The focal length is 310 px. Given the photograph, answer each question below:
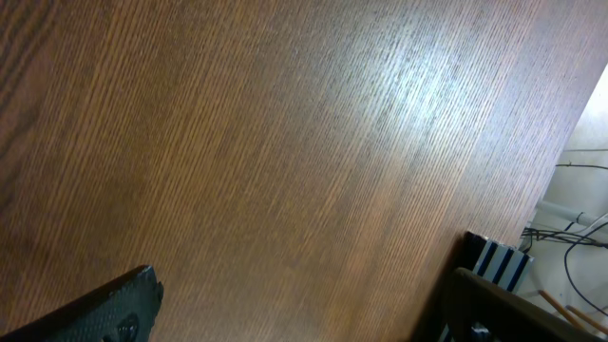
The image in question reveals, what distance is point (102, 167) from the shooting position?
0.185m

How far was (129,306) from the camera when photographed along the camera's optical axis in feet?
0.259

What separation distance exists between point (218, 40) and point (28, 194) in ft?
0.472

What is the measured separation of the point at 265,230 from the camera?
0.721ft

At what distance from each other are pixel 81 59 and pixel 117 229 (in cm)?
10.3

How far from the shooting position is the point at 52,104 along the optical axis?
17.2 centimetres

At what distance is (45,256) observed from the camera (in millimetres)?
188

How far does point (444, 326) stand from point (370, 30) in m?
0.246

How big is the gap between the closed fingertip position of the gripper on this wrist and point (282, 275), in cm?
14.4

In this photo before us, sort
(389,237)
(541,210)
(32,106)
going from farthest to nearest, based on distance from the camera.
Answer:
(541,210), (389,237), (32,106)

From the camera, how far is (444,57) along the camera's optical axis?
227mm

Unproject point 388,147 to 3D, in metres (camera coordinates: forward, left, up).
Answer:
(0.231, -0.065, 0.017)

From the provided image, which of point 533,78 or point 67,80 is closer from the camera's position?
point 67,80

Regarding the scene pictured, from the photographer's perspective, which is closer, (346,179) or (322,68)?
(322,68)

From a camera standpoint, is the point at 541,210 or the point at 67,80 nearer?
the point at 67,80

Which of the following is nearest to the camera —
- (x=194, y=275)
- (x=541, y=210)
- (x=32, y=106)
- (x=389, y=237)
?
(x=32, y=106)

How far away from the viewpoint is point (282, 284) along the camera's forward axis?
23.3 cm

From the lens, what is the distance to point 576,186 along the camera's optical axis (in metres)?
1.356

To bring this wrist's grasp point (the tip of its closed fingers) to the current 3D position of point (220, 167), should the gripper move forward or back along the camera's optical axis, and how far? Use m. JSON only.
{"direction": "forward", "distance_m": 0.108}

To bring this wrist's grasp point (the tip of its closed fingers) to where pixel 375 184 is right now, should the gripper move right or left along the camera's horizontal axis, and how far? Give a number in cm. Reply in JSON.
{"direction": "right", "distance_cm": 5.7}

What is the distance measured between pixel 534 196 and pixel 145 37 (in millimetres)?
336

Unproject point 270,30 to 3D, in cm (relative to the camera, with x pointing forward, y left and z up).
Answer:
(19.3, 1.9, 8.7)

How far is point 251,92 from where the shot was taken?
19.8 centimetres

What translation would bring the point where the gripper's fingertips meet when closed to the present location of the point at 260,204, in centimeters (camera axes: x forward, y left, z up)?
(12.0, 2.8, 1.1)

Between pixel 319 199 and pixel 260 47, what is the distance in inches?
4.38

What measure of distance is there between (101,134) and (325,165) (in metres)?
0.143

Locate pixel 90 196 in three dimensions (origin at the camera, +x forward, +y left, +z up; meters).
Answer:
(0.187, 0.129, -0.016)
